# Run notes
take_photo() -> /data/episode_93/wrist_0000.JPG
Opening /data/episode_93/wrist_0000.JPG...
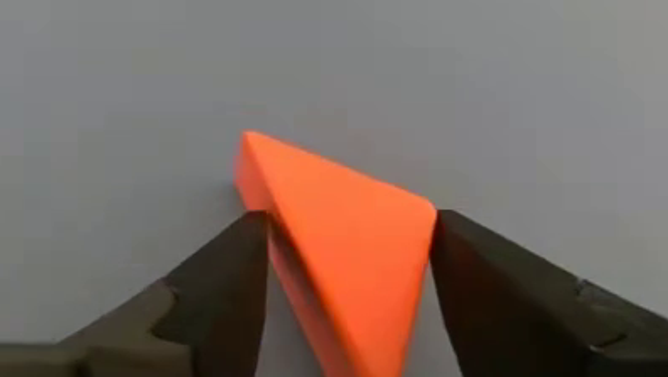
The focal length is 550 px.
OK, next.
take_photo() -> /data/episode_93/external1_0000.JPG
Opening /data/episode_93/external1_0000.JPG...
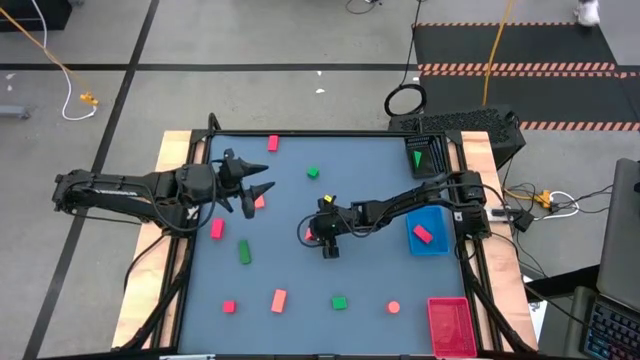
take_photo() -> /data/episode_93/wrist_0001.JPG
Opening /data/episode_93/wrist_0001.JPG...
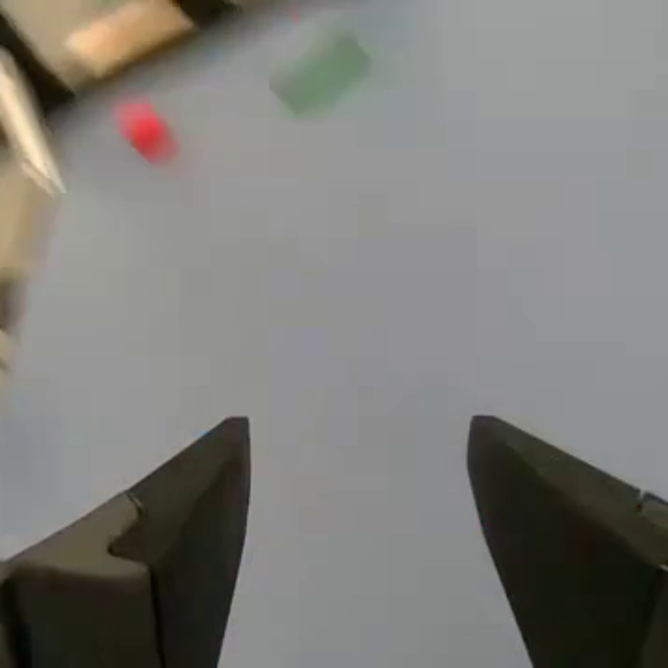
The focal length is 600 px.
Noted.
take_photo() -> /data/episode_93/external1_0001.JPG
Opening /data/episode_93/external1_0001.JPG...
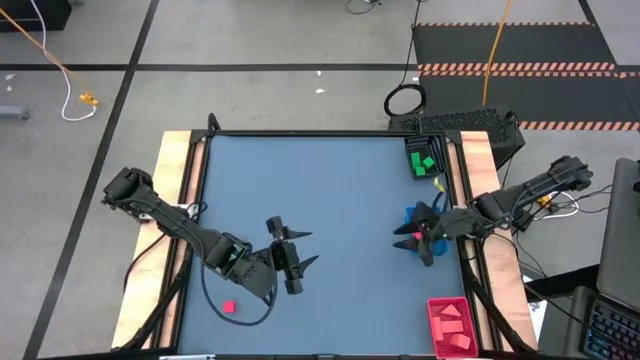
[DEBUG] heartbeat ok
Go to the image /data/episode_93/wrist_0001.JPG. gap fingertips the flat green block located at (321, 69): 17.2 inches
